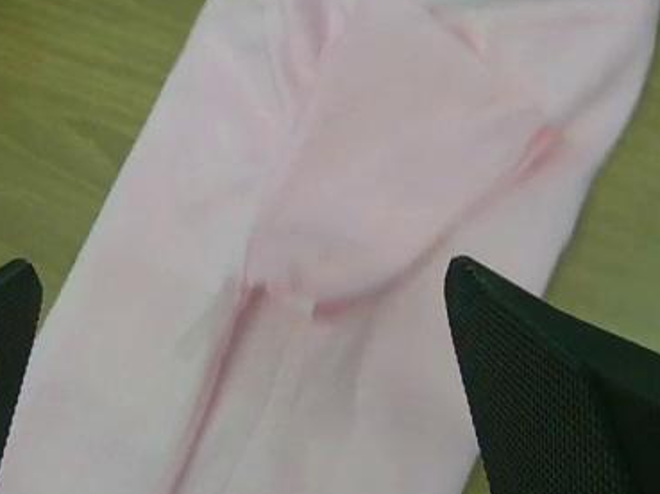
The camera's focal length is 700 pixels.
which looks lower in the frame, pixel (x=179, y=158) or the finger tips The finger tips
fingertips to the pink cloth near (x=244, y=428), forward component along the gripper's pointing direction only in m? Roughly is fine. Roughly 0.05 metres
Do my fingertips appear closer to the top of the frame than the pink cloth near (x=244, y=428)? Yes
